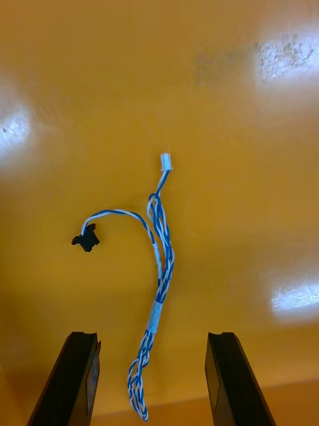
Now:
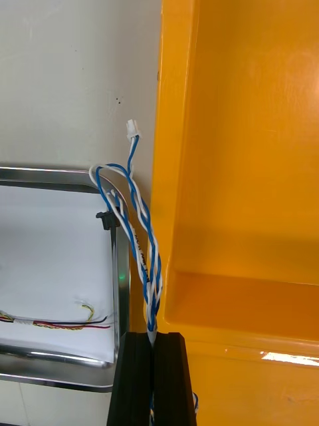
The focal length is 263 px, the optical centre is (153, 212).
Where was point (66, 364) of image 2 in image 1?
out of view
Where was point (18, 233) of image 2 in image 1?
out of view
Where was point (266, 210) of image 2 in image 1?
[106, 328]
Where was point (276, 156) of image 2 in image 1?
[82, 262]
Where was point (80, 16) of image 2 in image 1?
out of view
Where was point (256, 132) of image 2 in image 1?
[38, 240]
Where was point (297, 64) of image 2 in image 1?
[44, 143]
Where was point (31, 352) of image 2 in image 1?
out of view
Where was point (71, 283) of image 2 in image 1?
out of view
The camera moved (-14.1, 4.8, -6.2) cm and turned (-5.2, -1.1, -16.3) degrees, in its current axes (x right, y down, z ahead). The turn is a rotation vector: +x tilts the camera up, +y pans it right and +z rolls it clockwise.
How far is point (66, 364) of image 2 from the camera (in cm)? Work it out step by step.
Same point in image 1: out of view, so can't triangulate
Depth by eye: about 31.0 cm
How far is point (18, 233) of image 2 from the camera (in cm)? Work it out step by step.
Same point in image 1: out of view, so can't triangulate
Depth by eye: about 26.0 cm
